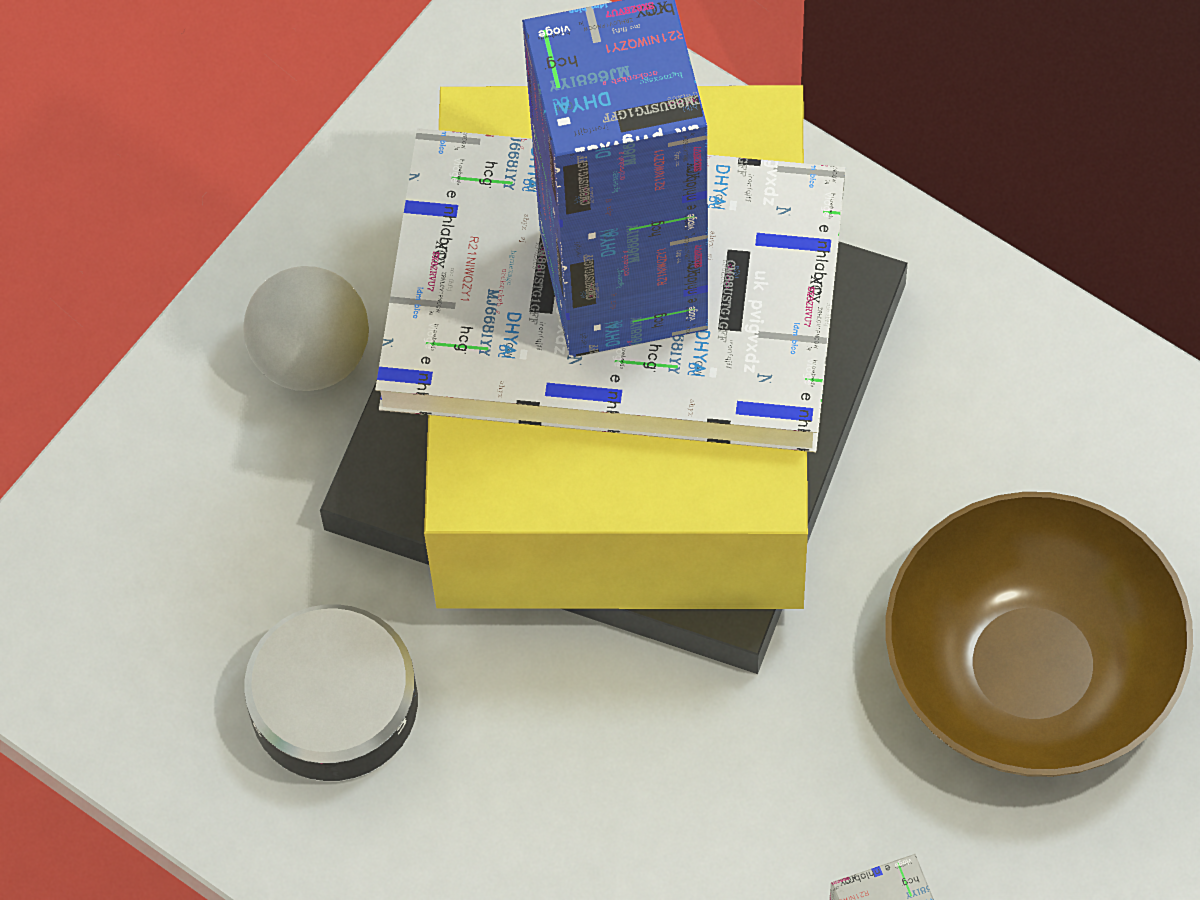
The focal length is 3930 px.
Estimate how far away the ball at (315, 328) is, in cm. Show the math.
Physical size ~ 6.4 cm
Edge pixels: (243, 328), (368, 328)
Size in the image = 368 - 243 = 125 px
Depth = focal length * physical size / size in the image = 3930 * 6.4 / 125 = 201.2 cm
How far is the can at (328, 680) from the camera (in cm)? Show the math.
Physical size ~ 8.9 cm
Edge pixels: (315, 606), (346, 779)
Size in the image = sqrt((346 - 315)**2 + (779 - 606)**2) = 176 px
Depth = focal length * physical size / size in the image = 3930 * 8.9 / 176 = 198.7 cm
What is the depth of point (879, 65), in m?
2.783
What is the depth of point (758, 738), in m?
1.975
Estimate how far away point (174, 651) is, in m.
2.004
